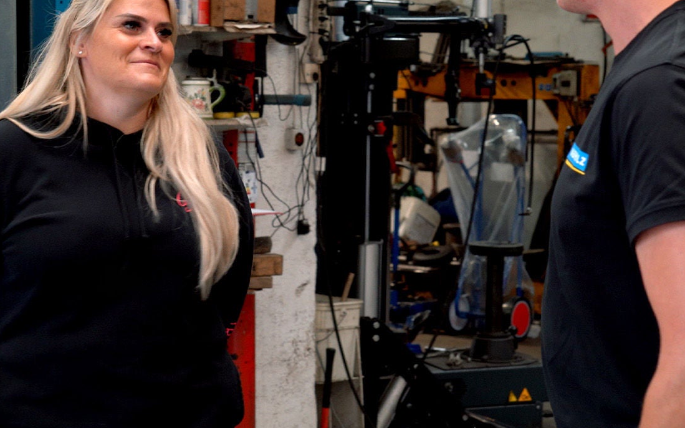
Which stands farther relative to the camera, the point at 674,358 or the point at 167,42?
the point at 167,42

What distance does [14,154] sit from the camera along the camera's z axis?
5.97 feet

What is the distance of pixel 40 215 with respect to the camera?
1.79 meters

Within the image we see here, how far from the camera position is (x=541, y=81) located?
7334mm

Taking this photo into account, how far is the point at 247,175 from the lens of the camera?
3893mm

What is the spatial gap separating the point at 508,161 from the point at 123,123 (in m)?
4.99

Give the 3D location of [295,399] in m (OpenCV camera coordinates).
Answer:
(-0.17, 0.67, 4.17)

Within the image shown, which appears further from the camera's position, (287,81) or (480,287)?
(480,287)

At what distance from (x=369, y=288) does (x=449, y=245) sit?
101 inches

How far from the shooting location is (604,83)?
1.20 metres

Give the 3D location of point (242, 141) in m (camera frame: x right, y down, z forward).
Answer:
(-0.34, -0.25, 3.90)

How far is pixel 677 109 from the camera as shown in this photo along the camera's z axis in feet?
3.52

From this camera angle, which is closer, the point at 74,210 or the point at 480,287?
the point at 74,210

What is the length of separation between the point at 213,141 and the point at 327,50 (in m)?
2.15

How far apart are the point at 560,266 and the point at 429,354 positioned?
12.4 ft

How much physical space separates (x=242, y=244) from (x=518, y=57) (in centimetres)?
586

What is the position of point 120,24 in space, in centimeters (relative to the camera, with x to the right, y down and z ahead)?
(-39, -33, 197)

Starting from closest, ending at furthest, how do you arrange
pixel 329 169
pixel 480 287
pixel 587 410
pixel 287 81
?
pixel 587 410 → pixel 287 81 → pixel 329 169 → pixel 480 287

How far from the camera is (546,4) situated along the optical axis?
9.16m

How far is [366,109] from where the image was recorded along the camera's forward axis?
4654mm

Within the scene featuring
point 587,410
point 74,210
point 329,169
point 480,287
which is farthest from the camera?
point 480,287

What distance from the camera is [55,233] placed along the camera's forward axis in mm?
1775

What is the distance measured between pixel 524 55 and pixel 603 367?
7422 mm
